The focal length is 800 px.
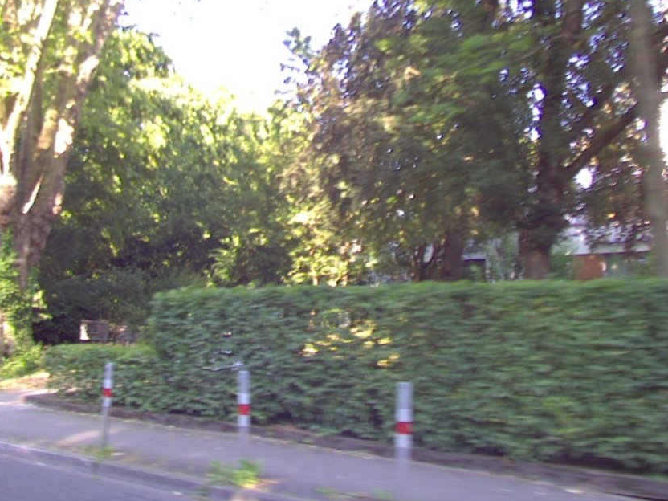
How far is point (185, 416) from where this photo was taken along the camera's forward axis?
10195 millimetres

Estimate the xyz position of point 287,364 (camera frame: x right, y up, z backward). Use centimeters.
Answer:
(-54, -128, -911)

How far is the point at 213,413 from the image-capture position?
984cm

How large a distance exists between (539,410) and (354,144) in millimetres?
10270

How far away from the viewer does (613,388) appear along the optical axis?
22.7 feet

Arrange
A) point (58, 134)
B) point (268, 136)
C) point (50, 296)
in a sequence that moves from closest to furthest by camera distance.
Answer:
point (58, 134)
point (50, 296)
point (268, 136)

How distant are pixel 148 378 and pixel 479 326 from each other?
500 cm

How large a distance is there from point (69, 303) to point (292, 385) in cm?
1383

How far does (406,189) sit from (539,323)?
12867 millimetres

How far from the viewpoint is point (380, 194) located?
17.8 meters

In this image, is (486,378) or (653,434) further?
(486,378)

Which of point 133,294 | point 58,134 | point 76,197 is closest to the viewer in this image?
point 58,134

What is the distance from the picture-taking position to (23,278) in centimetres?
1642

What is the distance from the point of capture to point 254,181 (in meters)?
29.8

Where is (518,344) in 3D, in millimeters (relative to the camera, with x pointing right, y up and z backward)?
(1669, -834, -7421)

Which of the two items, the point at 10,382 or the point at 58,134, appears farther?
the point at 58,134

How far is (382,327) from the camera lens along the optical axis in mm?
8519

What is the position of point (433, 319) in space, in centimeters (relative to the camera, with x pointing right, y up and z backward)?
(97, -66, -795)

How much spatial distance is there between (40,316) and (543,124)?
1214cm

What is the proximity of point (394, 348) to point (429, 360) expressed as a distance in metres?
0.42

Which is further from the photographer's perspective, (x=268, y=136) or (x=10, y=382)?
(x=268, y=136)

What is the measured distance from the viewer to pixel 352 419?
8.68 m

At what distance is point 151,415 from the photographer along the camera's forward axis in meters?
10.5
